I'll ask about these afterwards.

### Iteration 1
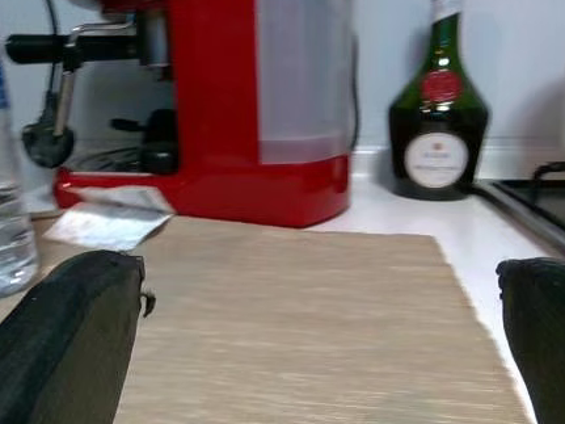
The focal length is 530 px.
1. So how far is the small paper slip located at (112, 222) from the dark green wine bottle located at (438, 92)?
30.9 cm
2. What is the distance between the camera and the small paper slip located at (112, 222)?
39.1 cm

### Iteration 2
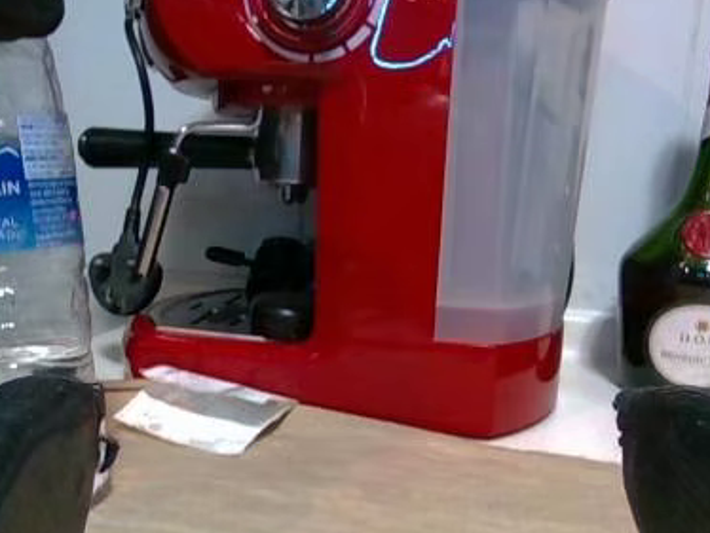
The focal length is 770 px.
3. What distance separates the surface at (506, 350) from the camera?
40.0 cm
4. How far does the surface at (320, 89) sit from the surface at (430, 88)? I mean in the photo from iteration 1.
13.5 cm
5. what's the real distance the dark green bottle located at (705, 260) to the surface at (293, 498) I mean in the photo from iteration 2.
29.9 cm
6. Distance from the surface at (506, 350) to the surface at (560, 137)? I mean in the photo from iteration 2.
11.2 cm
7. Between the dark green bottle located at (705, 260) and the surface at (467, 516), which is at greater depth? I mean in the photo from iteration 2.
the dark green bottle located at (705, 260)
